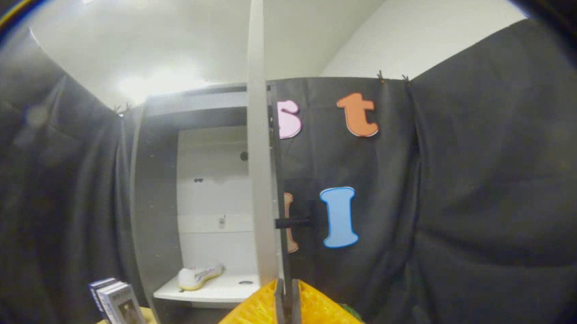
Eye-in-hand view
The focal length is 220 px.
measured distance the spot at <140, 144> to the spot at <282, 97> (m) = 0.780
the spot at <282, 97> or the shoe cabinet seen at <158, 211> in front = shoe cabinet seen at <158, 211>
the spot at <232, 160> or the spot at <332, 53> farther away = spot at <332, 53>
